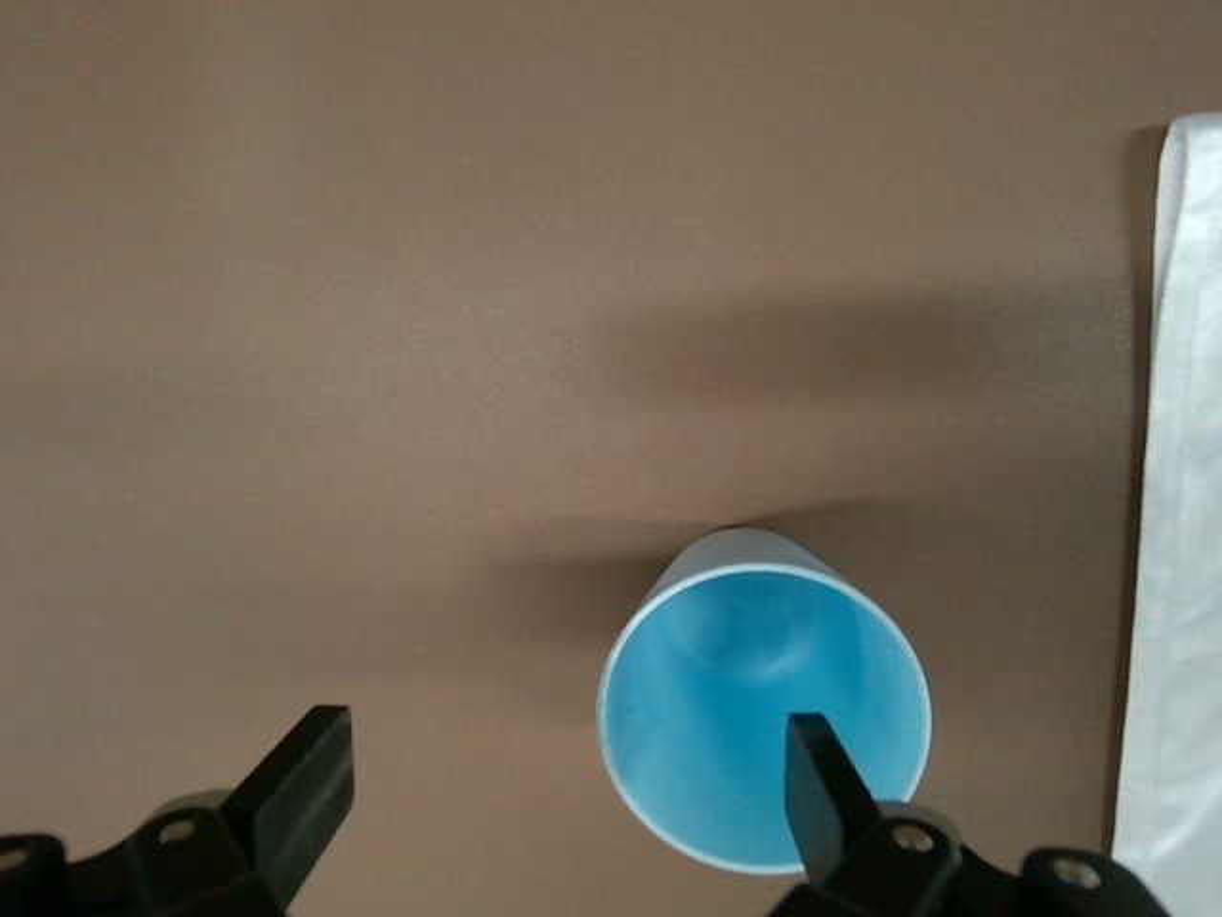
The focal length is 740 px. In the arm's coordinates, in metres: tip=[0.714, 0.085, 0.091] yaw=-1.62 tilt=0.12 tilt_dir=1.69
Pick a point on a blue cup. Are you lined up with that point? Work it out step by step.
Blue cup: at (749, 635)
Where the gripper would land: (619, 616)
Gap right in the picture ≈ 0.045 m
Gap up in the picture ≈ -0.006 m
Picture right, in the arm's axes = (cos(yaw), sin(yaw)) = (cos(-1.62), sin(-1.62)) = (-0.049, -0.999)
Picture up, in the arm's axes = (-sin(yaw), cos(yaw)) = (0.999, -0.049)
Move = gap right * picture right + gap up * picture up = 0.045 * (-0.049, -0.999) + (-0.006) * (0.999, -0.049) = (-0.008, -0.045) m
Goal = tip + move = (0.714, 0.085) + (-0.008, -0.045) = (0.706, 0.040) m
Length of the move = sqrt((-0.008)^2 + (-0.045)^2) = 0.046 m
Lined up (within 0.02 m)? 0.046 >= 0.02, so no
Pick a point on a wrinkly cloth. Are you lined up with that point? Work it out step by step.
Wrinkly cloth: at (1169, 801)
Where the gripper would land: (619, 616)
Gap right in the picture ≈ 0.183 m
Gap up in the picture ≈ -0.060 m
Picture right, in the arm's axes = (cos(yaw), sin(yaw)) = (cos(-1.62), sin(-1.62)) = (-0.049, -0.999)
Picture up, in the arm's axes = (-sin(yaw), cos(yaw)) = (0.999, -0.049)
Move = gap right * picture right + gap up * picture up = 0.183 * (-0.049, -0.999) + (-0.060) * (0.999, -0.049) = (-0.069, -0.180) m
Goal = tip + move = (0.714, 0.085) + (-0.069, -0.180) = (0.645, -0.095) m
Length of the move = sqrt((-0.069)^2 + (-0.180)^2) = 0.193 m
Lined up (within 0.02 m)? 0.193 >= 0.02, so no
